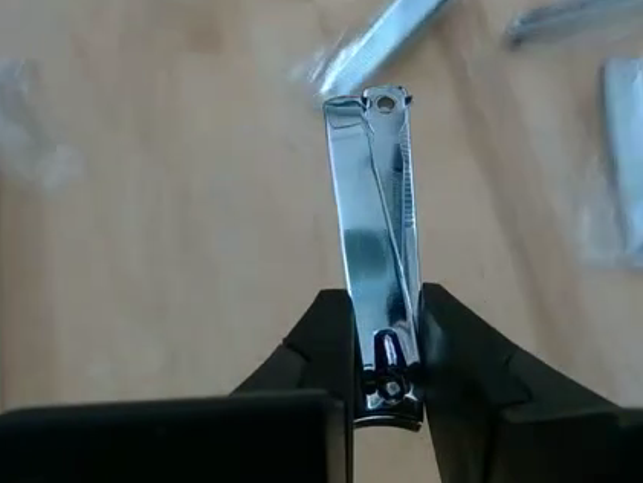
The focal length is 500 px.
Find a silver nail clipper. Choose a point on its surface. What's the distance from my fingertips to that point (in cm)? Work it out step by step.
Where the fingertips would meet: at (387, 302), depth ≈ 11.0 cm
Silver nail clipper: at (370, 147), depth ≈ 10.4 cm
Ahead = object depth - fingertip depth = 10.4 - 11.0 = -0.6 cm
Right of the fingertips ≈ -0.4 cm
Down from the fingertips ≈ -3.3 cm
Total distance = sqrt(ahead^2 + right^2 + down^2) = sqrt((-0.6)^2 + (-0.4)^2 + (-3.3)^2) = 3.4 cm
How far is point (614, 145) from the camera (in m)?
0.189
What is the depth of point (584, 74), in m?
0.205
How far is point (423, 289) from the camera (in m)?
0.102
